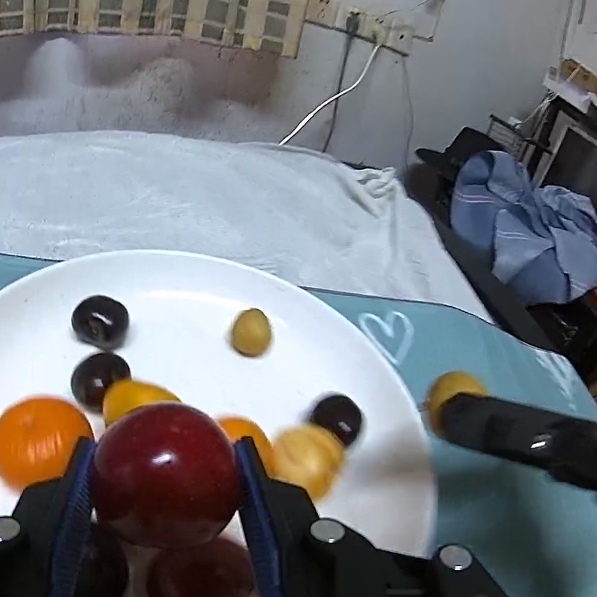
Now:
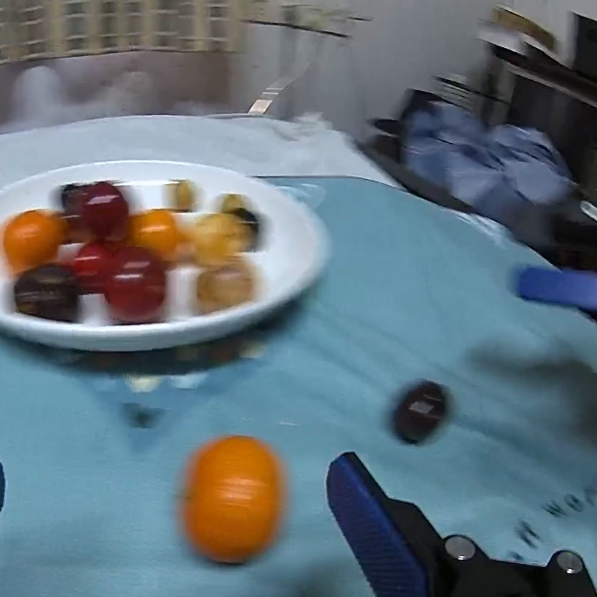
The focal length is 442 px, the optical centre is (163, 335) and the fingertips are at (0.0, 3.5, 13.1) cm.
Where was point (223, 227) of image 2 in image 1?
[323, 465]
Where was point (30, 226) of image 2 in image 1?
[43, 441]
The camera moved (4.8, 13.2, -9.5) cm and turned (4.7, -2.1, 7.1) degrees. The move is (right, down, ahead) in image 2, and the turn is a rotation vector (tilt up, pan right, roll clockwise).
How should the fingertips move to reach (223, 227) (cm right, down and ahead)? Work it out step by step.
Same point in image 1: (323, 465)
Lens distortion: noticeable, but triangulation still works here
Corrected for the turn = (323, 465) rotated by (-4.7, 2.1, -7.1) degrees = (364, 485)
Shift in y = 485 - 227 = 258 px
Pixels from centre = 485 - 335 = 150 px
Depth = (focal length × move down - pixels from centre × move ahead) / shift = (442 × 13.2 - 150 × (-9.5)) / 258 = (5834.4 - (-1425)) / 258 = 7259.4 / 258 = 28.1 cm
Right of the camera ≈ 3.9 cm
Down from the camera ≈ -7.0 cm
Offset = (right, down, depth) - fingertips = (3.9, -7.0, 28.1) - (0.0, 3.5, 13.1) = (3.9, -10.5, 15.0) cm
Between the fingers? no
